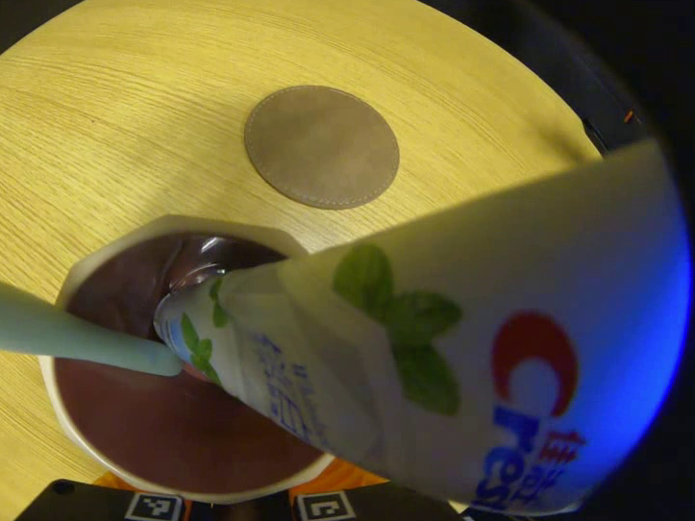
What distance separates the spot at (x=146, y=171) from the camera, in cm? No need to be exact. roughly 19 cm
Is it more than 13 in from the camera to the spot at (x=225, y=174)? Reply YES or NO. NO
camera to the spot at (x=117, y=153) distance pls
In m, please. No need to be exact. roughly 0.18 m
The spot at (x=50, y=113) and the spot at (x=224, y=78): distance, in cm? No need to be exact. roughly 17 cm
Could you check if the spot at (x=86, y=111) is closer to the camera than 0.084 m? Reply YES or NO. NO
